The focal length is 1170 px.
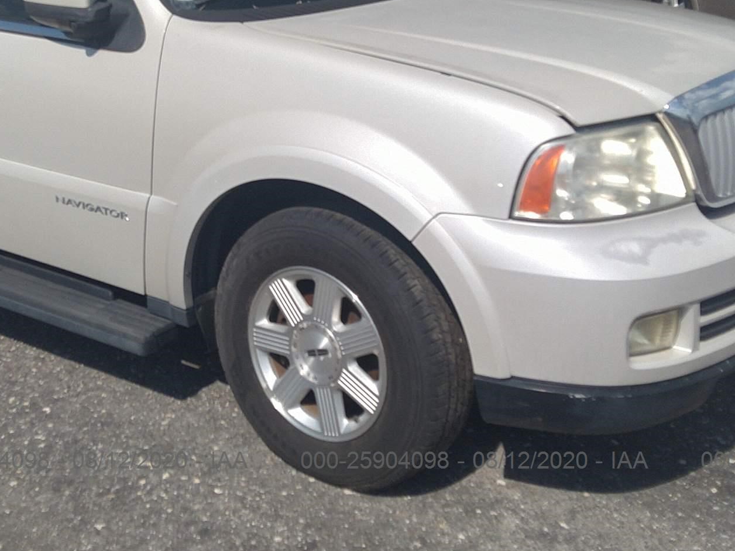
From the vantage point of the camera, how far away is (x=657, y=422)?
3.33 meters

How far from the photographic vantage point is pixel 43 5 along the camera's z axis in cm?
366

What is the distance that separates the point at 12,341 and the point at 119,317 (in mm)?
1098

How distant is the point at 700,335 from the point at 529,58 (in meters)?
0.93

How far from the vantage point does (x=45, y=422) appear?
4156 mm

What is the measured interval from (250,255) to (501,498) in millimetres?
1088

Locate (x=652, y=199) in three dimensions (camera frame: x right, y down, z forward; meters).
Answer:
(0.79, -0.22, 3.30)

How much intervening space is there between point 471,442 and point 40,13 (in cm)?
205

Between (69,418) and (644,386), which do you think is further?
(69,418)

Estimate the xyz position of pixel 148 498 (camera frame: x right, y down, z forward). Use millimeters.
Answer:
(-686, 694, 3682)

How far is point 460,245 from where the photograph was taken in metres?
3.19

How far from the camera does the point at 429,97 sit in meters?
3.24

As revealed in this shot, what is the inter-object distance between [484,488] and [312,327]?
76 cm

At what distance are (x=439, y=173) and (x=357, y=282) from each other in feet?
1.35

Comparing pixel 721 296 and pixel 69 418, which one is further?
pixel 69 418

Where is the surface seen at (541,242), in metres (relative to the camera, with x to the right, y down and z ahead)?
(0.46, -0.09, 3.14)

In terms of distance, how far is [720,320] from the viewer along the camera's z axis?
339 centimetres

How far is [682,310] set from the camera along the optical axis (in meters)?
3.26

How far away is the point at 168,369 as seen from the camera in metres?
4.61

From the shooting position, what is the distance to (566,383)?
323 cm

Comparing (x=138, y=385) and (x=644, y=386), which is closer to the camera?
(x=644, y=386)
